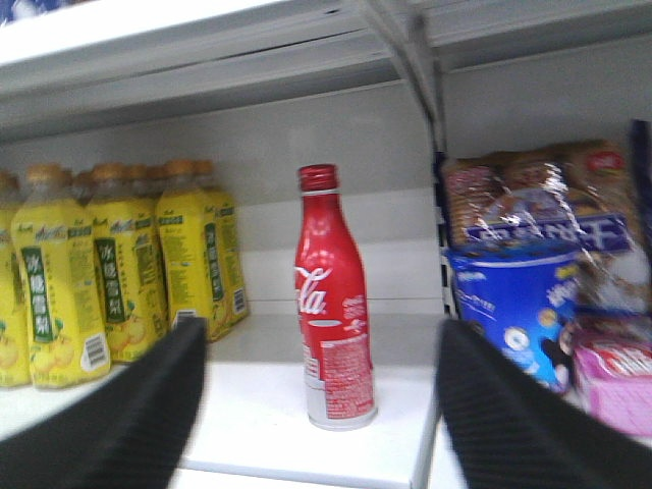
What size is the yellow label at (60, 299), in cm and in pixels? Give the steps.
True size ≈ 17.2 cm
Edge pixels: (47, 203), (72, 383)
Size in the image = √((72 - 47)² + (383 - 203)²) = 182 px
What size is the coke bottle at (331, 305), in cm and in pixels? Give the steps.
True size ≈ 18.8 cm
Edge pixels: (318, 165), (344, 429)
Size in the image = √((344 - 318)² + (429 - 165)²) = 265 px
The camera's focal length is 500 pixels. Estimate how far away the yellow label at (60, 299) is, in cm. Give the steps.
Distance from the camera = focal length · true size / size in the image = 500 · 17.2 / 182 = 47.3 cm
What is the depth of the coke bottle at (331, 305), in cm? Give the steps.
Distance from the camera = focal length · true size / size in the image = 500 · 18.8 / 265 = 35.5 cm
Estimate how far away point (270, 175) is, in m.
0.67
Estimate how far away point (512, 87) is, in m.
0.56
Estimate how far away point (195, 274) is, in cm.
57.0
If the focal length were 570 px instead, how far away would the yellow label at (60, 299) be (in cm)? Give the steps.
Distance from the camera = focal length · true size / size in the image = 570 · 17.2 / 182 = 53.9 cm
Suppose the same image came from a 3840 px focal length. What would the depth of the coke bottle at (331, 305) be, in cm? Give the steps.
Distance from the camera = focal length · true size / size in the image = 3840 · 18.8 / 265 = 272.4 cm
